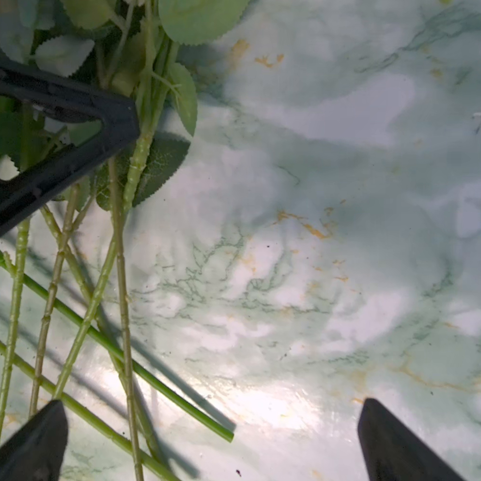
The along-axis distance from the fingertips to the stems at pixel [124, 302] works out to 0.08 m.
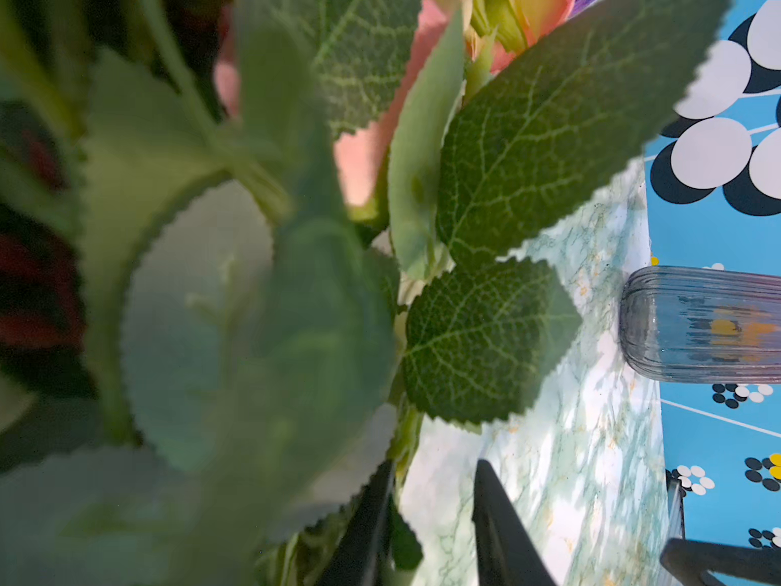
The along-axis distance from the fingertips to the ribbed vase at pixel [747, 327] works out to 0.16 m.
